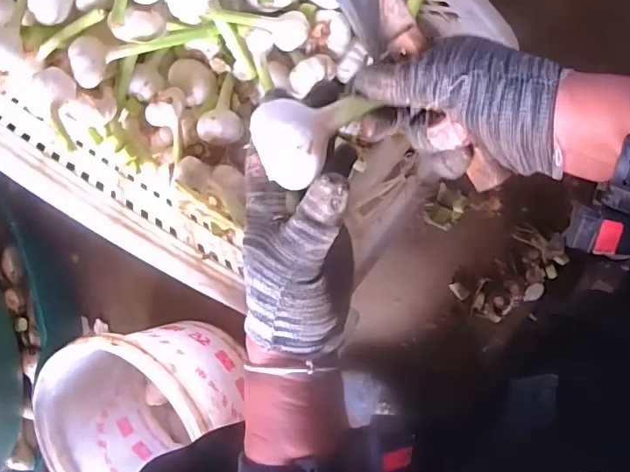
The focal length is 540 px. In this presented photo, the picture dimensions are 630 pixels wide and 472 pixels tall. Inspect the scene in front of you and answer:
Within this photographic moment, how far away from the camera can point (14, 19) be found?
0.432 m

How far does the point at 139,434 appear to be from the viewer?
0.792 meters

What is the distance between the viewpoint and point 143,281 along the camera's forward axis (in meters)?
0.897

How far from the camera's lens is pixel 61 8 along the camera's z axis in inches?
17.36

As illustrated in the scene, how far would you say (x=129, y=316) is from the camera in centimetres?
86.5

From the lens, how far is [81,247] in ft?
2.927

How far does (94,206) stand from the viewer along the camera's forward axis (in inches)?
15.71
